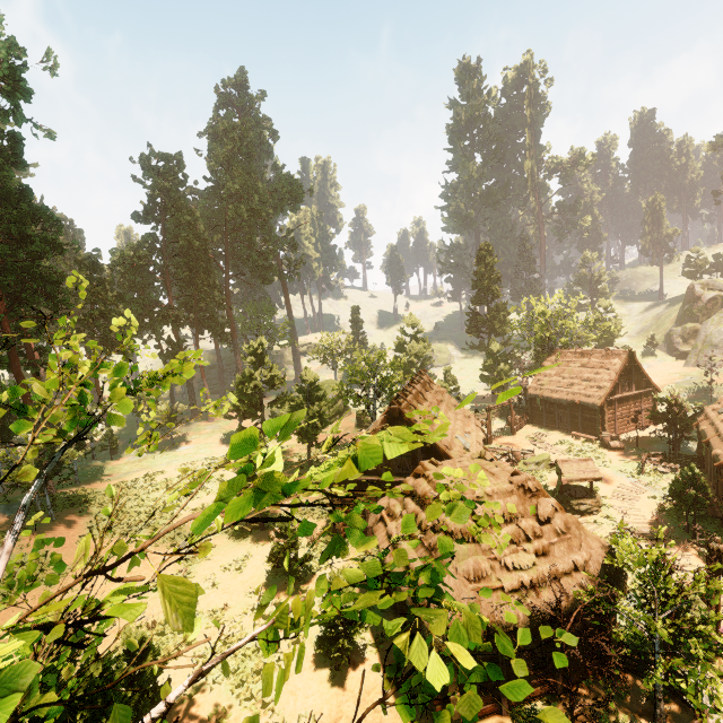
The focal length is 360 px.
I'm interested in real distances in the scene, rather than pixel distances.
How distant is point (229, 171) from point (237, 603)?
53.6 m

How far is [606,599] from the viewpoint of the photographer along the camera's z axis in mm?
11641

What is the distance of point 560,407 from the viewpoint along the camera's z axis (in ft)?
120

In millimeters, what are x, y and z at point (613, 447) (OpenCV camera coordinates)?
(21182, 7250, 30328)

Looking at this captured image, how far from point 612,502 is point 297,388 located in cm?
2284

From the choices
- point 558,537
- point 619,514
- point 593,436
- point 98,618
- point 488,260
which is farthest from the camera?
point 488,260

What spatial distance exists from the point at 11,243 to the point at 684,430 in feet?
178

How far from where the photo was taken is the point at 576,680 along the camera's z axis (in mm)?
11859

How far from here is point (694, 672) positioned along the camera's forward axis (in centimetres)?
858

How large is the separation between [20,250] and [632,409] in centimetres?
5668

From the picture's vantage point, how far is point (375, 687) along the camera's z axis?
40.8 feet

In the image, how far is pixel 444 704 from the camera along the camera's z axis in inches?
424

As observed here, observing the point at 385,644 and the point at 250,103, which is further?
the point at 250,103

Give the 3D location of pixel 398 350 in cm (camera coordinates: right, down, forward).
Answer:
(571, -167, 5622)

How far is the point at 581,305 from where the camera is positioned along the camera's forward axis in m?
74.6

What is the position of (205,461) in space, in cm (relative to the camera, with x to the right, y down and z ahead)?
(-1492, 953, 3447)

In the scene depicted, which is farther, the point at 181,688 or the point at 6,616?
the point at 6,616

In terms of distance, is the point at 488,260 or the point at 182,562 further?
the point at 488,260

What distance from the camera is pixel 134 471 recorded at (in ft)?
111

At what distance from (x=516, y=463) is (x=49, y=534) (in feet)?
108

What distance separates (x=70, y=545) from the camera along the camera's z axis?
75.0 ft

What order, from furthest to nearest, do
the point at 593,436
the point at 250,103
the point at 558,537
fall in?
the point at 250,103, the point at 593,436, the point at 558,537

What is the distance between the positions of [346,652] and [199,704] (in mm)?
5322
